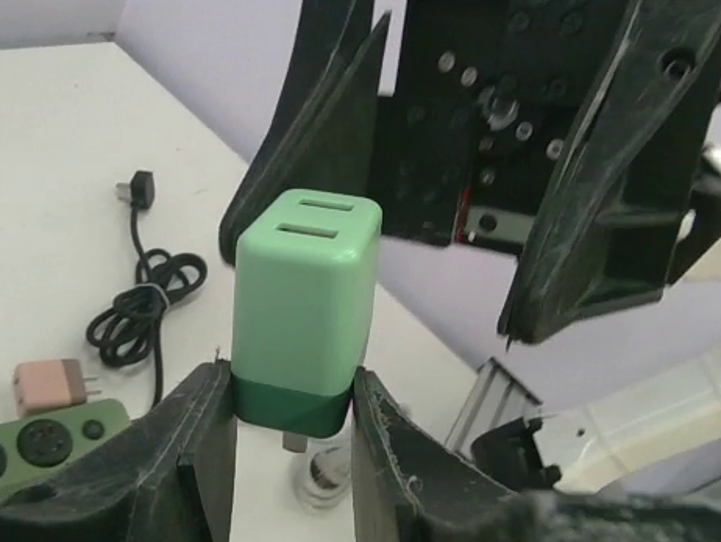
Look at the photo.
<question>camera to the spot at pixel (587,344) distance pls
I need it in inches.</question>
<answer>Its depth is about 31.3 inches.</answer>
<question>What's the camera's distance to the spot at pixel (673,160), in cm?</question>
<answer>Roughly 16.9 centimeters.</answer>
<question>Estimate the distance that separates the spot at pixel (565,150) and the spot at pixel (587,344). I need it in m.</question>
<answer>Roughly 0.702 meters in a straight line.</answer>
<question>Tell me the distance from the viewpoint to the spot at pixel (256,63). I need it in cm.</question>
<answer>Approximately 83.4 centimeters.</answer>
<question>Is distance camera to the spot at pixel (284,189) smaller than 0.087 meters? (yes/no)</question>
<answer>no</answer>
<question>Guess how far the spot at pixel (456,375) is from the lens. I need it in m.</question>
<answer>I'd say 0.792 meters.</answer>
